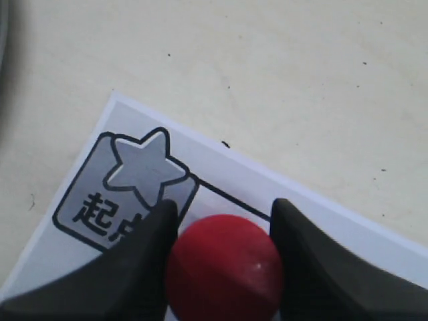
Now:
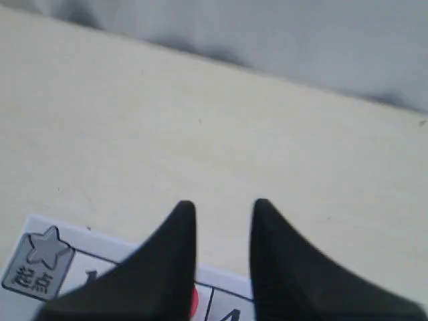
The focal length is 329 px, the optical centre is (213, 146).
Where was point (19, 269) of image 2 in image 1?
[89, 197]
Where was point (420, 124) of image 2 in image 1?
out of view
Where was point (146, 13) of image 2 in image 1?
out of view
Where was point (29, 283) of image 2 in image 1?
[106, 228]
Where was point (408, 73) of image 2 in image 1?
out of view
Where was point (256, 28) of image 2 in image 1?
out of view
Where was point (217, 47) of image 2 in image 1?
out of view
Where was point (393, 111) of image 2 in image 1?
out of view
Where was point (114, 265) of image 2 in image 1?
[269, 229]
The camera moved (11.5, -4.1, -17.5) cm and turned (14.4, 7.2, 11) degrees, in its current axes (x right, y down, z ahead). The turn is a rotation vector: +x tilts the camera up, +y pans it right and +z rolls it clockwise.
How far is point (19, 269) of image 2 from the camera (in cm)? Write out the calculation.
Match in image 1: (89, 197)
Lens distortion: small
With the camera's turn undone = (89, 197) rotated by (-14.4, -7.2, -11) degrees = (48, 324)
Disparity in y = 324 − 269 = 55 px
Pixels from centre = 324 − 146 = 178 px
Depth = (focal length × move down − pixels from centre × move ahead) / disparity = (329 × (-4.1) − 178 × (-17.5)) / 55 = (-1348.9 − (-3115)) / 55 = 1766.1 / 55 = 32.1 cm
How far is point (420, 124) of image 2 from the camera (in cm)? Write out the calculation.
Match in image 1: out of view, so can't triangulate
Estimated depth ≈ 40.4 cm
